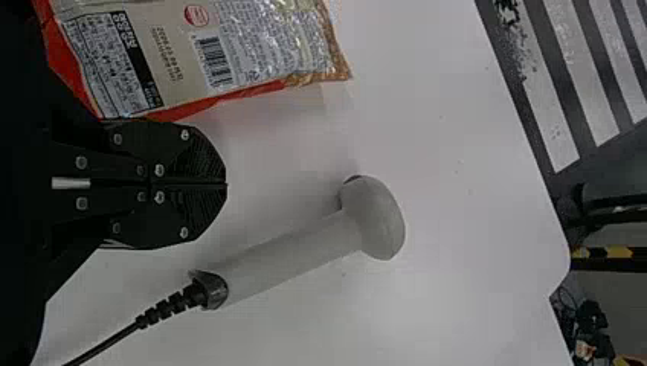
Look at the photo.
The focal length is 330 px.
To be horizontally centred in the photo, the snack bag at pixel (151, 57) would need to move right.
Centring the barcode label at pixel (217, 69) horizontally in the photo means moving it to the right.
